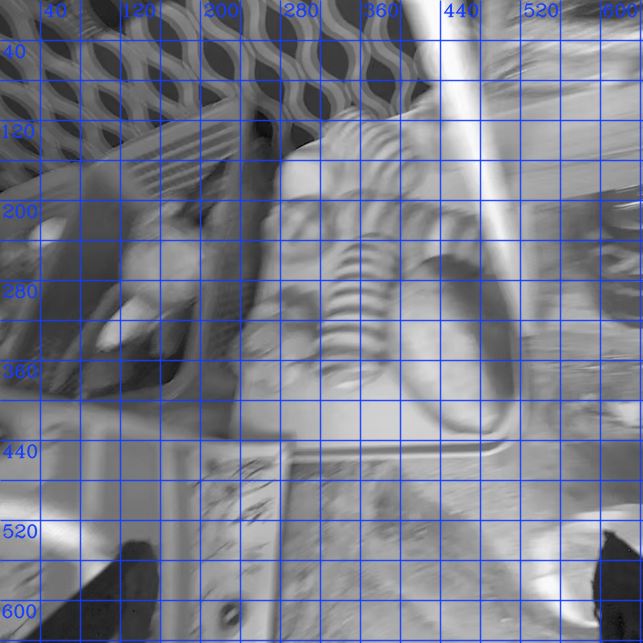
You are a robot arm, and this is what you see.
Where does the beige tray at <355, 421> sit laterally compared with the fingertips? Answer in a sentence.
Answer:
That's 1.6cm left.
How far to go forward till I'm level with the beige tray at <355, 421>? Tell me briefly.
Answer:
About 24.6cm, forward only.
